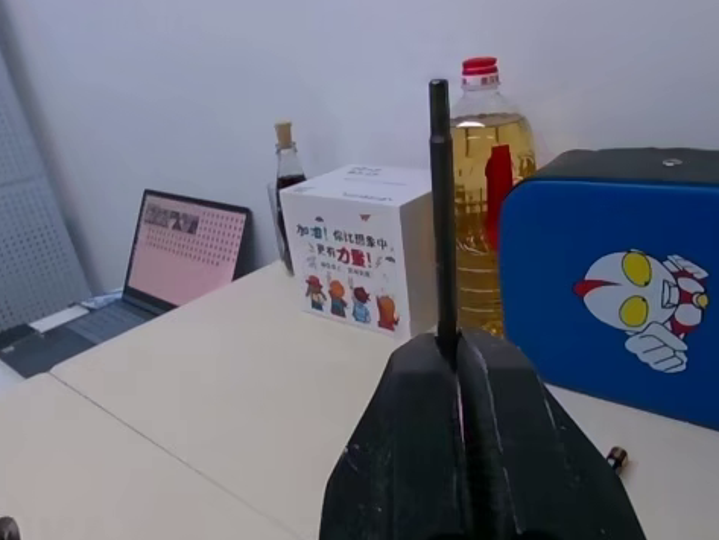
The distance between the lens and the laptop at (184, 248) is 108 cm.
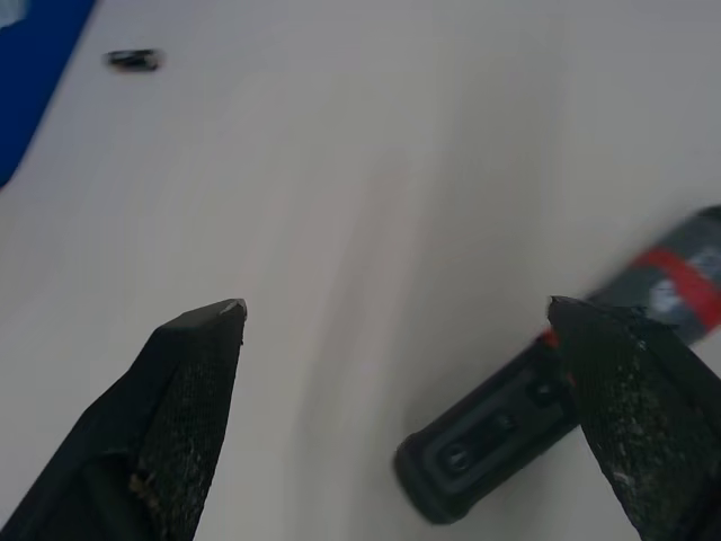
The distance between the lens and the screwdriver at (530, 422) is 15 cm.
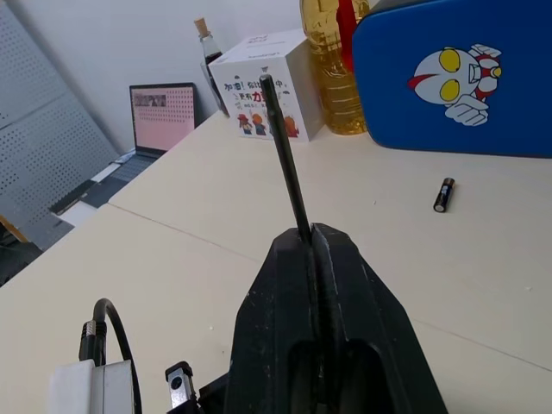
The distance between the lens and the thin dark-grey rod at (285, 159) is 9 cm.
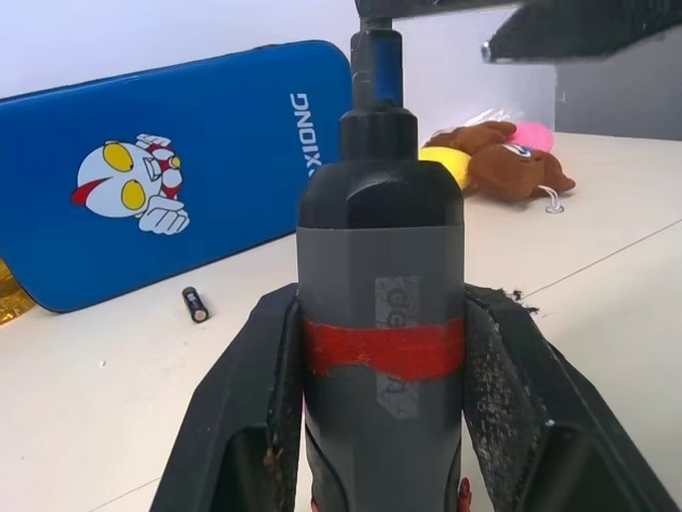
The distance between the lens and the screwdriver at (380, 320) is 8 cm.
